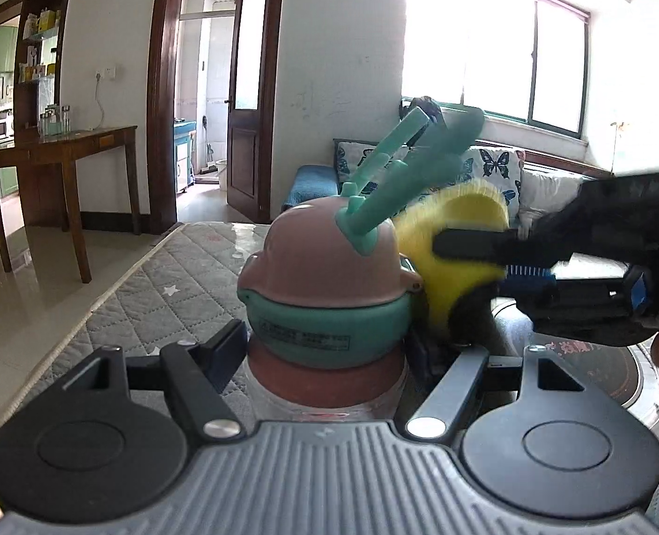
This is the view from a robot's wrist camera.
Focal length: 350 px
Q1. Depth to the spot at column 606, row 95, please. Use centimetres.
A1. Approx. 213.2 centimetres

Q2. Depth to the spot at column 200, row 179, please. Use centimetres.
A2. Approx. 359.5 centimetres

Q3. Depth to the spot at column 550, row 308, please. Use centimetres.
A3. Approx. 16.0 centimetres

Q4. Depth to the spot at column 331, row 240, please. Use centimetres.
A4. Approx. 11.1 centimetres

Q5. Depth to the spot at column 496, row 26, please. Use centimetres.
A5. Approx. 226.6 centimetres

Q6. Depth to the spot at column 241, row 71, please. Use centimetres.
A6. Approx. 247.6 centimetres

